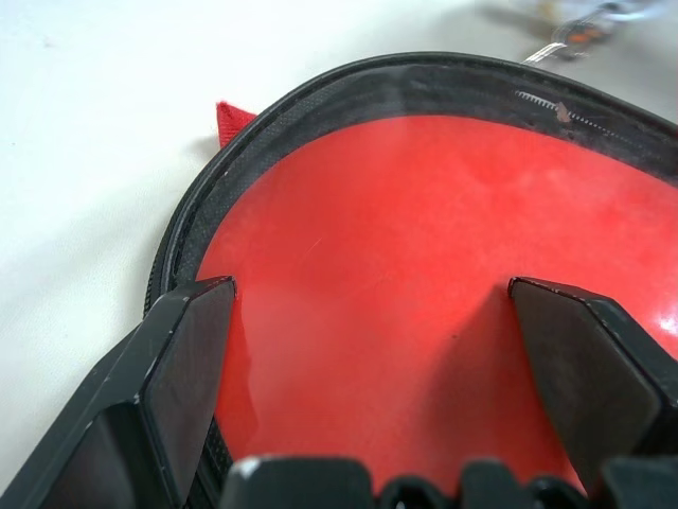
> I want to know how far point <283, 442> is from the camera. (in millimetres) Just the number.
87
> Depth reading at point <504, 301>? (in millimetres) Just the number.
105
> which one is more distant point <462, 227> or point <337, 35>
point <337, 35>
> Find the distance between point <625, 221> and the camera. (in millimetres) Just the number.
124
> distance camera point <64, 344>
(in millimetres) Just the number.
108
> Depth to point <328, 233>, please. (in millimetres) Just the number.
113
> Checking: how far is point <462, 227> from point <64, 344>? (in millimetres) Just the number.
112
